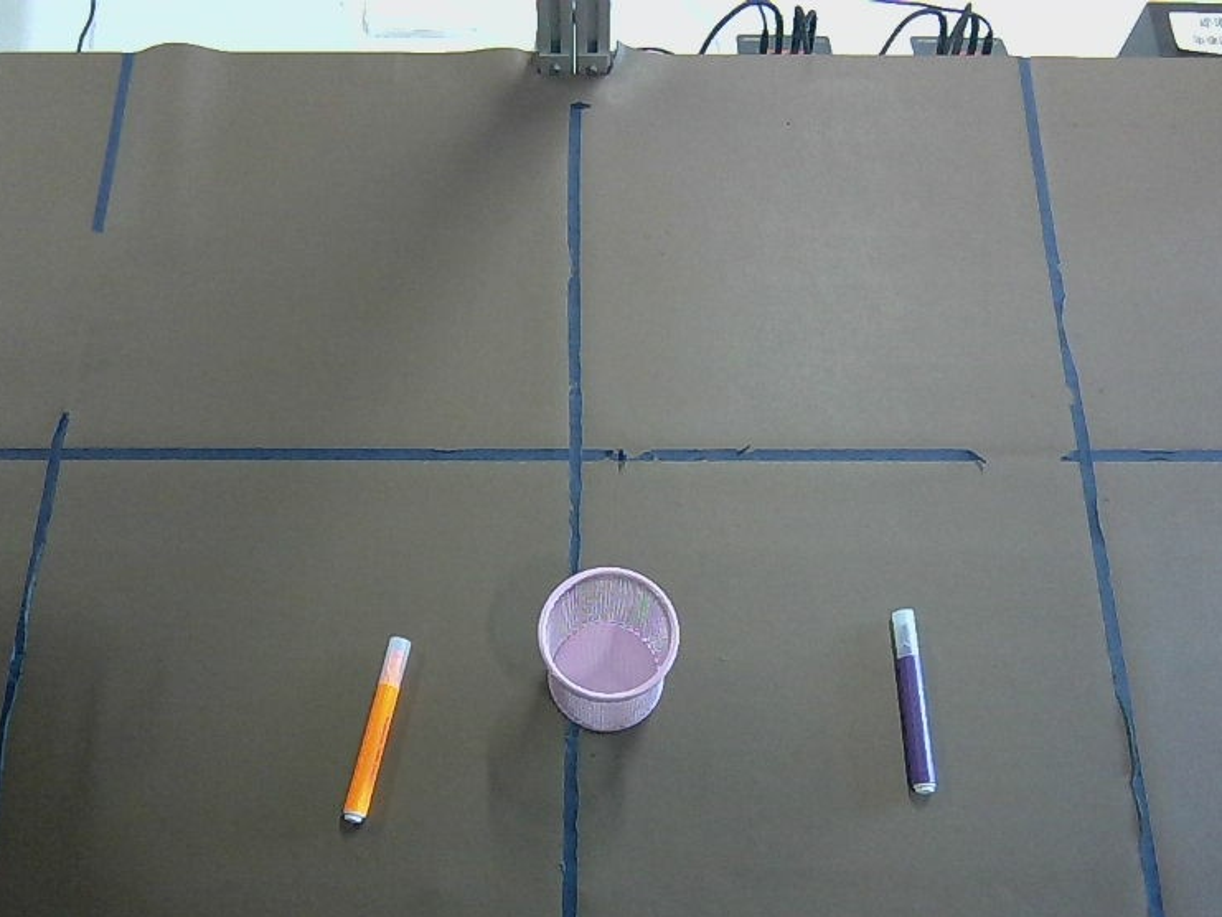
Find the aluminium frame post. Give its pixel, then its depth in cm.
(574, 37), 98.9 cm
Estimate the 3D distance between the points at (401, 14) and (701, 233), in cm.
46.0
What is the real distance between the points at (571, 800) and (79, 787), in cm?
34.2
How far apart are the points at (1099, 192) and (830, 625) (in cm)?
46.7
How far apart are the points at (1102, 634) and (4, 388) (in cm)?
86.9
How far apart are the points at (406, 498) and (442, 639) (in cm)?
11.7
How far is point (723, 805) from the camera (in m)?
0.80
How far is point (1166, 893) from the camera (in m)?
0.79
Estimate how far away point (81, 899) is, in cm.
77.6
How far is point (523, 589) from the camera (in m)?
0.86
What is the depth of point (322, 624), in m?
0.85
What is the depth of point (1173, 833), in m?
0.80
